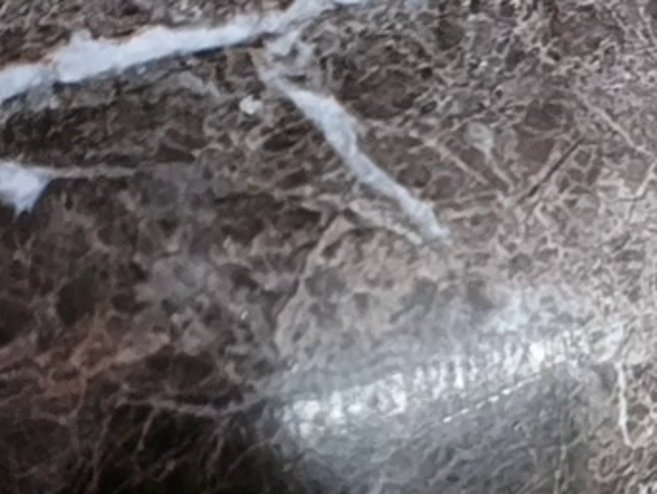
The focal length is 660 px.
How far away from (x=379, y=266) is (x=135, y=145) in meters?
0.041

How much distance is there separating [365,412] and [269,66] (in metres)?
0.056

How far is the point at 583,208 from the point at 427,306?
0.115 ft

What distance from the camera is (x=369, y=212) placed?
10.0 centimetres

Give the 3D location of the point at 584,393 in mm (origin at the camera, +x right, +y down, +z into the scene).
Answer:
(49, 27, 118)

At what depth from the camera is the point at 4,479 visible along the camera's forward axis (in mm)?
86

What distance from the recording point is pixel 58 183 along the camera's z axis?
8.6 centimetres

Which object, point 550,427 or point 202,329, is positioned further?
point 550,427

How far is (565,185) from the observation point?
11.1 centimetres

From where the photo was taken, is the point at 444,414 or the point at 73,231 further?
the point at 444,414

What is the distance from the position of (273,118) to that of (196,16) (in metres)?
0.019

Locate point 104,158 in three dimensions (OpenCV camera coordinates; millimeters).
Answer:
(-31, -13, 87)

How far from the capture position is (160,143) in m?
0.089

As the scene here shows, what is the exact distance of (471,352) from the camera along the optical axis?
0.109 meters

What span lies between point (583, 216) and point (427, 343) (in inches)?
1.47

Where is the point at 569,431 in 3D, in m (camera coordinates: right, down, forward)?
(0.047, 0.035, 0.118)

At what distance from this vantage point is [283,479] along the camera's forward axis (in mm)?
100

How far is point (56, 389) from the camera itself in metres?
0.088

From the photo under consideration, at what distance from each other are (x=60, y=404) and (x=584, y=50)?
105mm

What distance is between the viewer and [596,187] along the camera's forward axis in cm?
11.4
